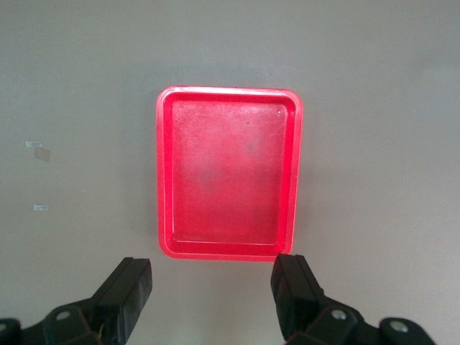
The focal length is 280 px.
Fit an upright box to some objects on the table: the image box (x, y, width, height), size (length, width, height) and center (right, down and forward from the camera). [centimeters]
1. red plastic tray: [157, 86, 146, 175], [33.3, 26.5, 2.8], [-0.5, 1.0, 54.1] cm

